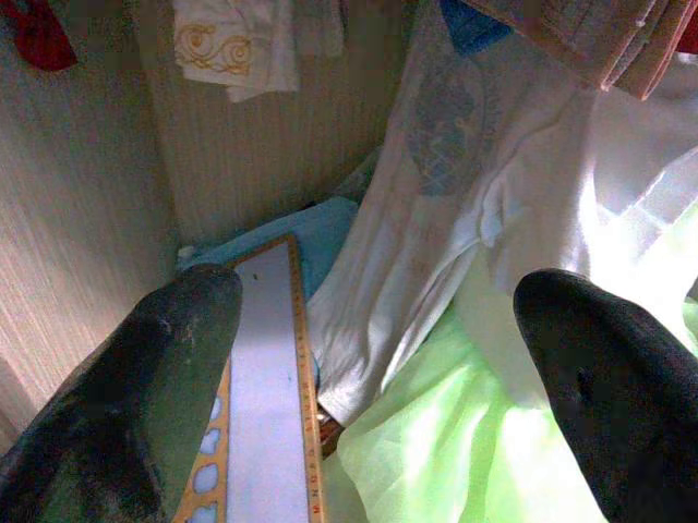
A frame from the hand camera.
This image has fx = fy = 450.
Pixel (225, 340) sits 9.2 cm from the camera.
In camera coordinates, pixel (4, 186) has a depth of 31.6 cm.
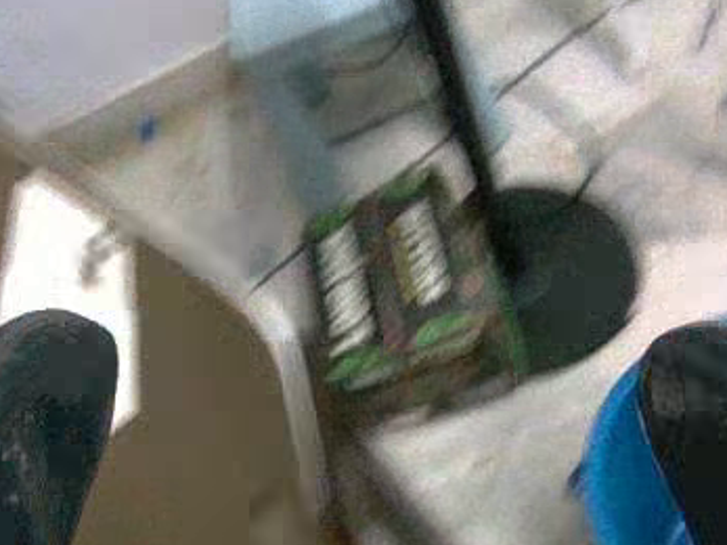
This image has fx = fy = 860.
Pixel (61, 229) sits 32.0 cm from the camera.
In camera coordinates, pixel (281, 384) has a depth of 40.6 cm.
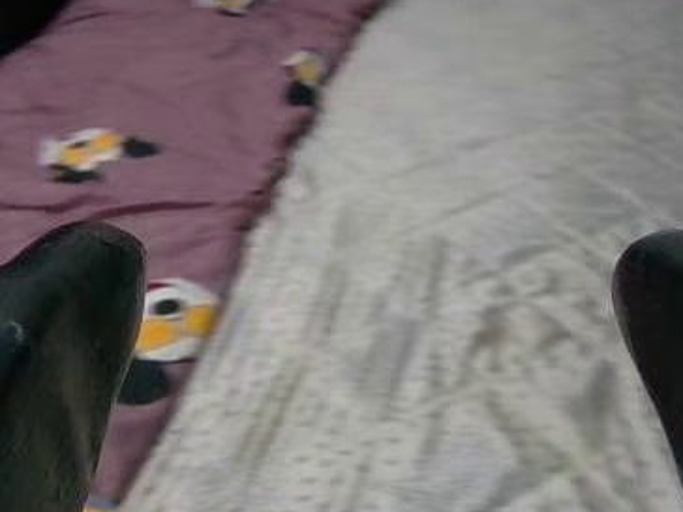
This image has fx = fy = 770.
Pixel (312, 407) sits 55.3 cm from the camera.
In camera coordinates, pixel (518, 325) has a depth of 61.5 cm.
